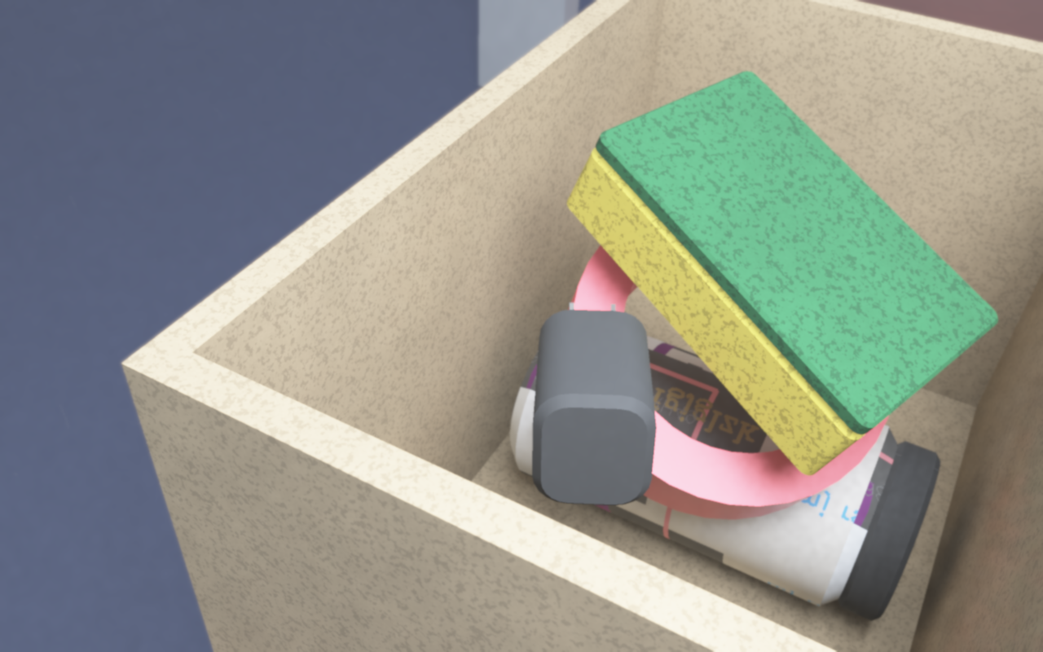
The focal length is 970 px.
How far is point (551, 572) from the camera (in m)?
0.17
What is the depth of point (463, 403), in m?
0.37
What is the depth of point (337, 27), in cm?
239.9
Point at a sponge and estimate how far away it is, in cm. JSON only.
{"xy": [776, 264], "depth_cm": 27.3}
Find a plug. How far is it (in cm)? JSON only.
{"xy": [593, 408], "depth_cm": 24.0}
